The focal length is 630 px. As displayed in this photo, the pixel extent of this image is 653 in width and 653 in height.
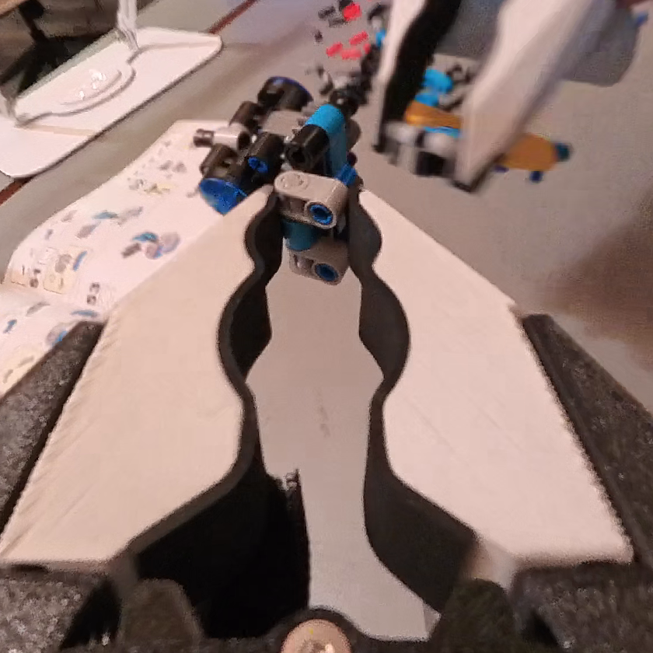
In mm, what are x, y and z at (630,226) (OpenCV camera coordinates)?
(136, -47, 275)

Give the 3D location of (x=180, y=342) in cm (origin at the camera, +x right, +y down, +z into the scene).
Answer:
(-2.1, 0.1, 9.1)

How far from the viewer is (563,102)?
0.35 metres

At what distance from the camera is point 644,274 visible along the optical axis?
25.7 cm

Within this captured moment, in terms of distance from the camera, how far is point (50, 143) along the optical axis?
510 millimetres

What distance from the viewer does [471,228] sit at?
304 millimetres

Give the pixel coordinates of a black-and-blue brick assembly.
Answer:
(281,153)

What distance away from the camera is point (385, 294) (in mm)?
103

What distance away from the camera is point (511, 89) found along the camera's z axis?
172 millimetres

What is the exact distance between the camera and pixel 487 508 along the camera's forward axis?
0.232ft

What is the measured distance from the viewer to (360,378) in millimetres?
265
